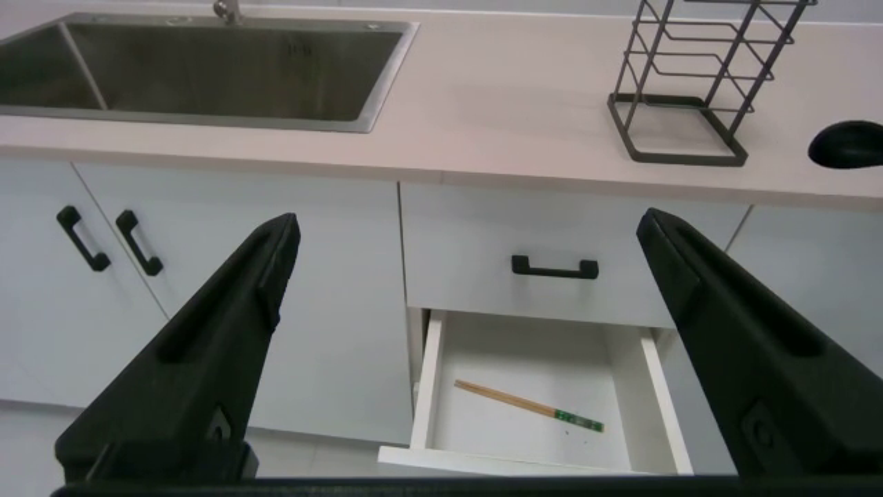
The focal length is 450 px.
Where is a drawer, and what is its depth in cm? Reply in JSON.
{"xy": [581, 366], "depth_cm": 74.4}
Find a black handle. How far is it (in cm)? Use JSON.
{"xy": [127, 221], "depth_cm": 54.5}
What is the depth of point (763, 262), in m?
0.511
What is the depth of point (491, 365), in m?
0.744
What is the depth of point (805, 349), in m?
0.081
